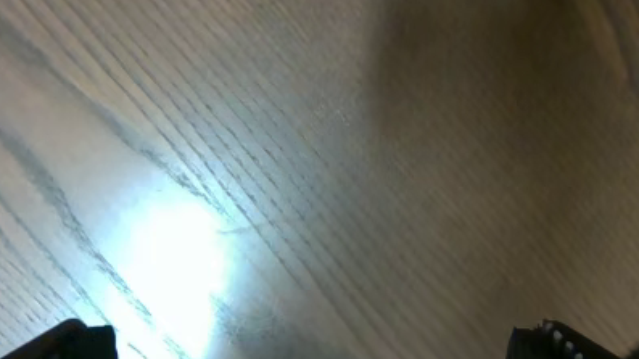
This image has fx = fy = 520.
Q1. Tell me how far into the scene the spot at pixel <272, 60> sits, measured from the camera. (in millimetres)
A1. 244 mm

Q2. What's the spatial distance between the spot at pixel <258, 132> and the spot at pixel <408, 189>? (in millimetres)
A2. 77 mm

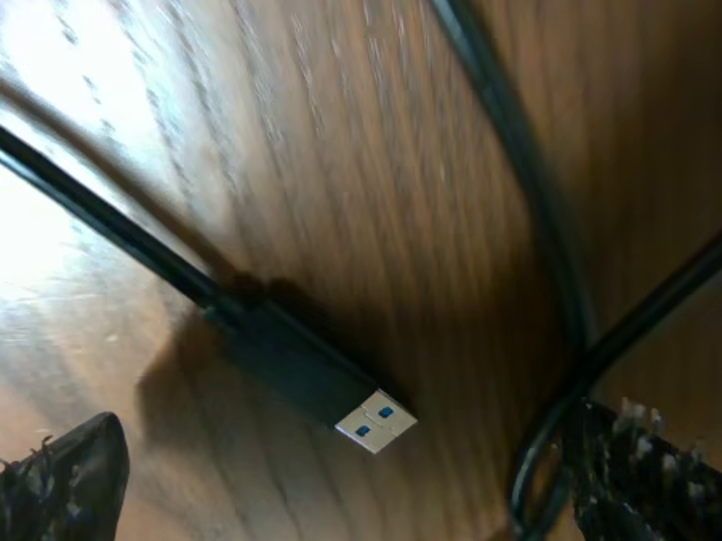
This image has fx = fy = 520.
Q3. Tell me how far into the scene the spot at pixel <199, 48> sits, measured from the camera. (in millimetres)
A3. 74 mm

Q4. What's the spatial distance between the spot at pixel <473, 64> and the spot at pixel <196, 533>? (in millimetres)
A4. 110 mm

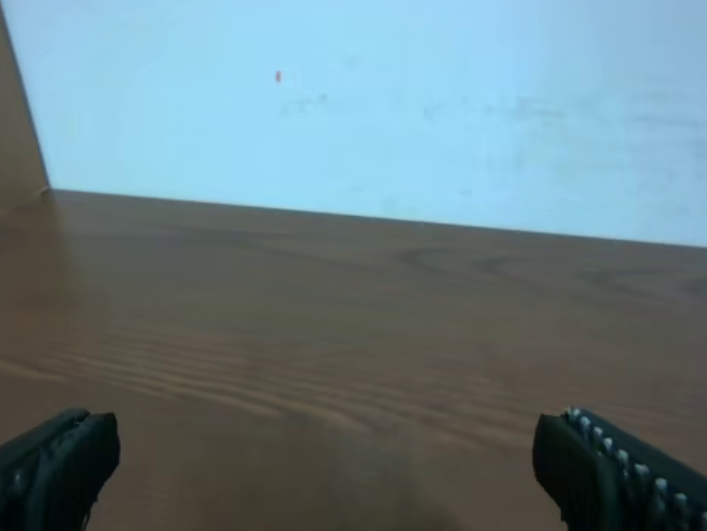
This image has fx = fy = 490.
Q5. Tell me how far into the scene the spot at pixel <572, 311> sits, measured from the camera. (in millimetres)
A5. 456 mm

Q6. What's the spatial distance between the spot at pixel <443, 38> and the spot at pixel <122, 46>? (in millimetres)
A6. 384 mm

